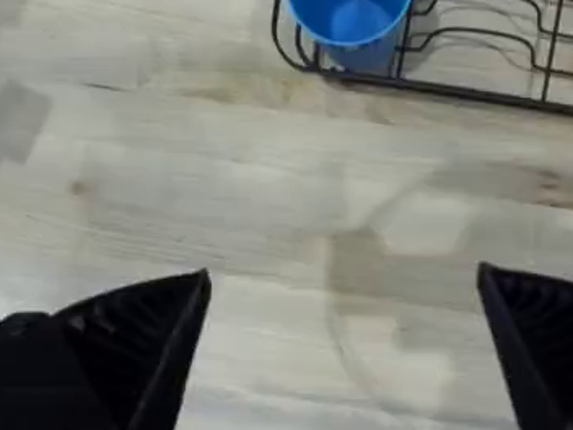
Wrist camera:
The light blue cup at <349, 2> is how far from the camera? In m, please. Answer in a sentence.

The camera sees the light blue cup at <349, 2> at a depth of 0.446m.

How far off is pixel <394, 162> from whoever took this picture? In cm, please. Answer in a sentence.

The camera sees pixel <394, 162> at a depth of 46.5cm.

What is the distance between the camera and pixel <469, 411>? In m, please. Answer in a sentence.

Pixel <469, 411> is at a depth of 0.455m.

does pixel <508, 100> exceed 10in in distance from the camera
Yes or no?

yes

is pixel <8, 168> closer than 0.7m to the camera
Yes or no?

yes

